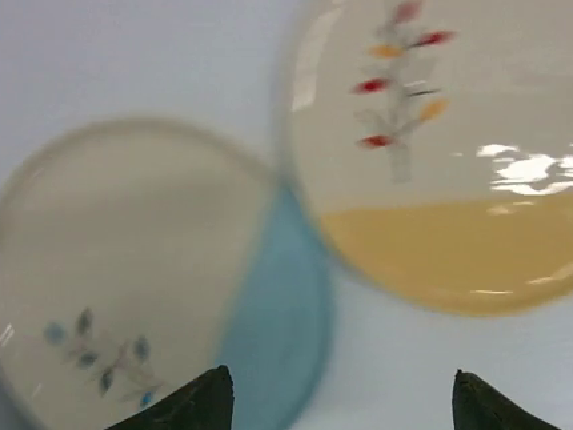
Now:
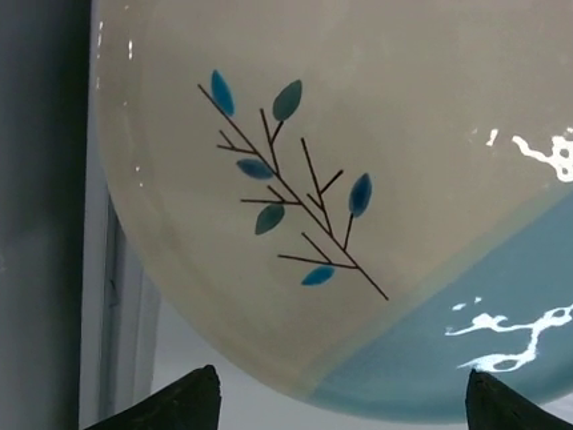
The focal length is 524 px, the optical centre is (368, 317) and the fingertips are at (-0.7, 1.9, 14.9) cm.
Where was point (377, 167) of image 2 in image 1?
[146, 328]
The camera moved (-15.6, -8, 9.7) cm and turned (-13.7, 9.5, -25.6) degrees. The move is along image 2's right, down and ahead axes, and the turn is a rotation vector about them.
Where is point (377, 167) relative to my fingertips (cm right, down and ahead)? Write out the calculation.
In image 1: (146, 328)
Lens distortion: small
With the camera's turn undone = (146, 328) rotated by (13.7, -9.5, 25.6) degrees = (73, 66)
Parallax in x = 73 - 377 = -304 px
Pixels from centre = 73 - 368 = -295 px
Depth = (focal length * move right - pixels from centre * move ahead) / parallax = (524 * (-15.6) - (-295) * 9.7) / (-304) = (-8174.4 - (-2861.5)) / (-304) = -5312.9 / (-304) = 17.5 cm
Right of the camera = (x - centre x) * depth / focal length = (377 - 368) * 17.5 / 524 = 0.3 cm
Down from the camera = (y - centre y) * depth / focal length = (167 - 317) * 17.5 / 524 = -5.0 cm
Offset = (right, down, depth) - fingertips = (0.3, -5.0, 17.5) - (-0.7, 1.9, 14.9) = (1.0, -6.9, 2.6) cm
If I closed now, would that point be between the fingertips? no
